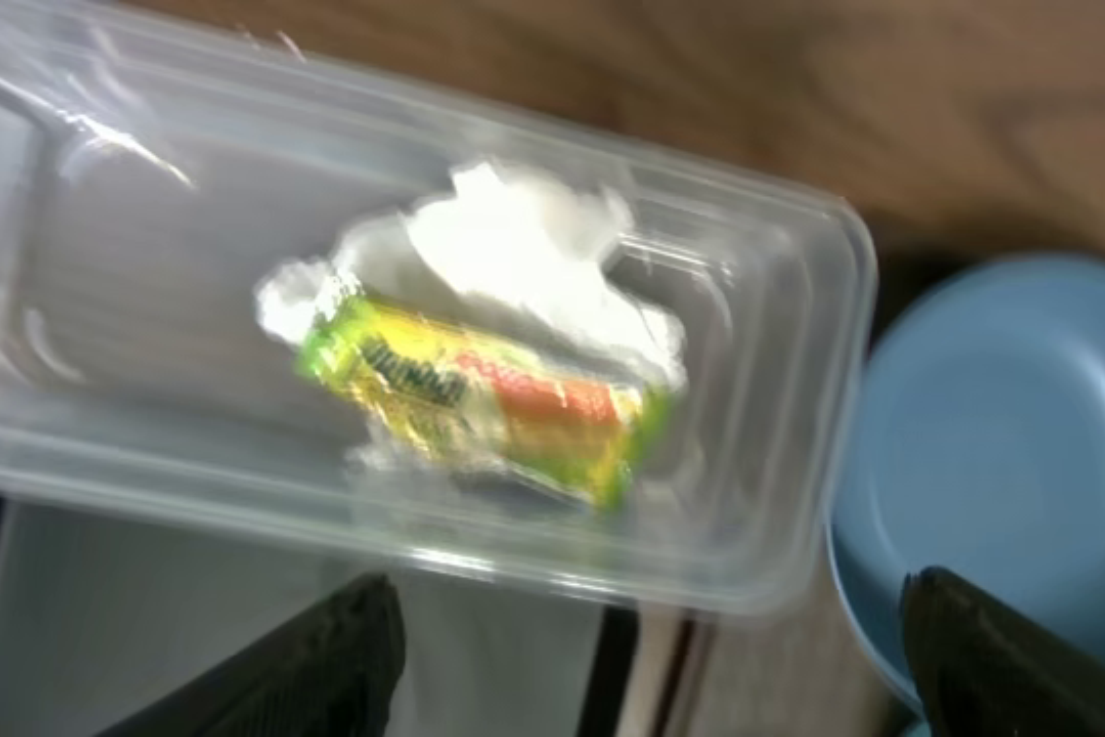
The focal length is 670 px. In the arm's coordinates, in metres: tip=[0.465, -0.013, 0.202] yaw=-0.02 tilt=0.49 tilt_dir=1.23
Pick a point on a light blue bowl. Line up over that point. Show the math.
Light blue bowl: at (1048, 473)
Spot straight below the gripper: (572, 456)
Offset right in the picture ≈ 0.239 m
Offset up in the picture ≈ -0.014 m
Picture right, in the arm's axes = (cos(yaw), sin(yaw)) = (cos(-0.02), sin(-0.02)) = (1.000, -0.020)
Picture up, in the arm's axes = (-sin(yaw), cos(yaw)) = (0.020, 1.000)
Move = offset right * picture right + offset up * picture up = 0.239 * (1.000, -0.020) + (-0.014) * (0.020, 1.000) = (0.239, -0.019) m
Target = tip + move = (0.465, -0.013) + (0.239, -0.019) = (0.704, -0.032) m
Length of the move = sqrt(0.239^2 + (-0.019)^2) = 0.240 m
Lined up before the move (within 0.02 m)? 0.240 >= 0.02, so no
